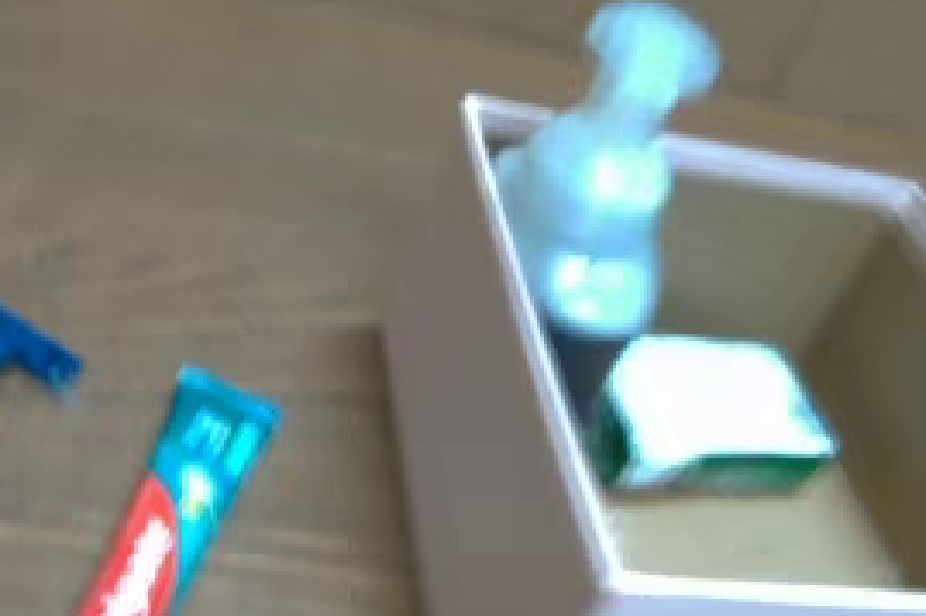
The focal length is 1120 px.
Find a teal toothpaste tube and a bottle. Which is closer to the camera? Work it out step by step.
Teal toothpaste tube: pixel (225, 421), depth ~ 35.2 cm
Bottle: pixel (583, 180), depth ~ 30.5 cm
Comparison: 30.5 < 35.2
Closer: bottle
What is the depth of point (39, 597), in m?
0.294
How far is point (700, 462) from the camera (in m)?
0.390
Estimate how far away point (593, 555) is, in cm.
23.3
